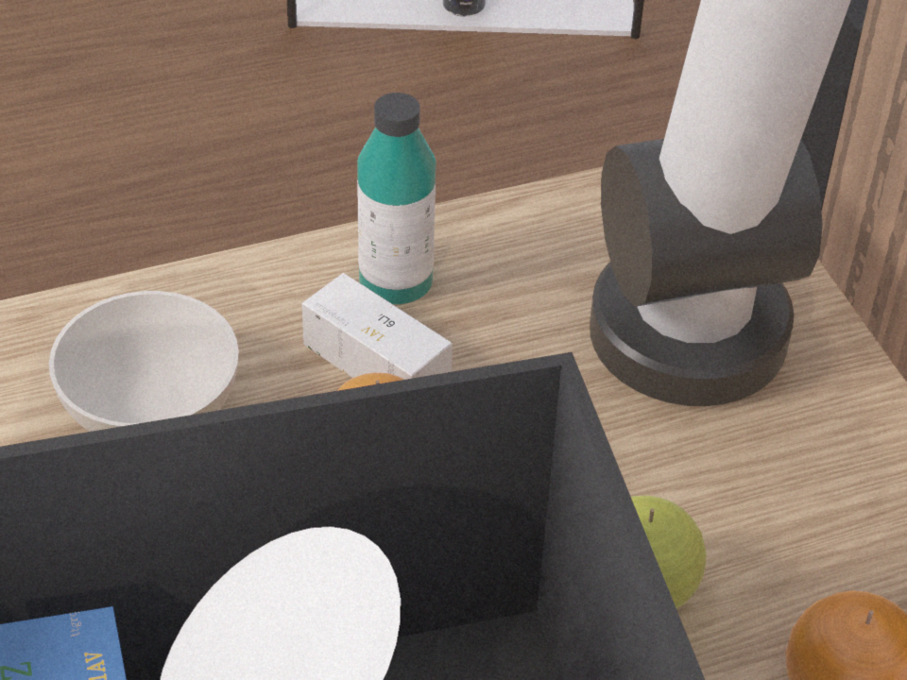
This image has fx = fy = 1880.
please estimate depth for pixel (x=93, y=170) -> 251 centimeters
From this vantage point, how far off is the bowl @ (x=143, y=360)? -> 127 centimeters
How far away does the box @ (x=370, y=333) sit from the point where this was shot? -> 125 centimeters
distance camera the bottle @ (x=396, y=203) -> 126 centimeters
Say how far the box @ (x=370, y=333) is from the bottle @ (x=396, y=203). -> 9 centimeters
How far from the camera would you say pixel (x=466, y=50) is? -> 272 centimeters
